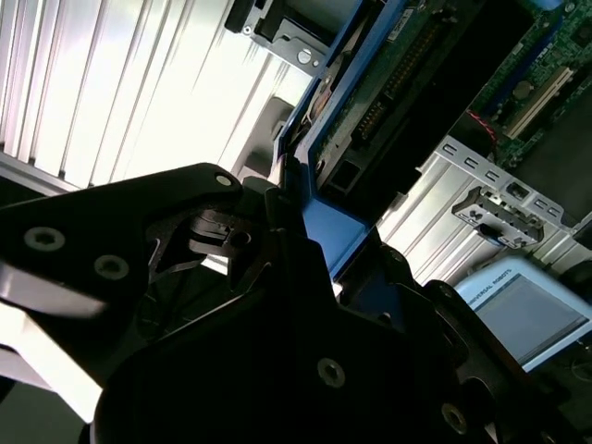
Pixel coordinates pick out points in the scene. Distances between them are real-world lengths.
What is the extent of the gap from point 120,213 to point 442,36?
4.00 inches

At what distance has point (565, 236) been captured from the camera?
1.692 ft

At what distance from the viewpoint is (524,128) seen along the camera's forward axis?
1.382 ft

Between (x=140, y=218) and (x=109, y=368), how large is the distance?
32 millimetres

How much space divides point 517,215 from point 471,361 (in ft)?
1.014

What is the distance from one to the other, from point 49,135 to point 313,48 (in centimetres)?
38.7

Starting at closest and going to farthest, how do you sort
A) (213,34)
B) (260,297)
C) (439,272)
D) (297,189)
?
(260,297) → (297,189) → (213,34) → (439,272)

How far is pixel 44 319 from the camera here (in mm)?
65

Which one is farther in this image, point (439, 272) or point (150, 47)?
point (439, 272)

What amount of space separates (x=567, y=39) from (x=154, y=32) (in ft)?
1.432

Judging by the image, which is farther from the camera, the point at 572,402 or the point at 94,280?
the point at 572,402

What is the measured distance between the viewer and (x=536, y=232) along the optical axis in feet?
1.199

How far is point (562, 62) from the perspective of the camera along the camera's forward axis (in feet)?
1.274

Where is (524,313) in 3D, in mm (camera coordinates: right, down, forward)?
(351, 142, 553)

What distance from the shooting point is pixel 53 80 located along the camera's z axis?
1.389 feet

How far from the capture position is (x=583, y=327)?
0.557 metres

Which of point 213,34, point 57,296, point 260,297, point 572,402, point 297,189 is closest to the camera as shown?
point 57,296

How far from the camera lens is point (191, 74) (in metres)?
0.417

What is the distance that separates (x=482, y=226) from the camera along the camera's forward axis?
36.4cm

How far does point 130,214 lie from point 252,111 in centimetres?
37.9

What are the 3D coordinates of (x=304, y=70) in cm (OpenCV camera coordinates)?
(0.7, -10.4, 25.4)

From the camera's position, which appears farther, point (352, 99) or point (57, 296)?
point (352, 99)

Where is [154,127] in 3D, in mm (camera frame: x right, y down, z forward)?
(-172, -115, 449)
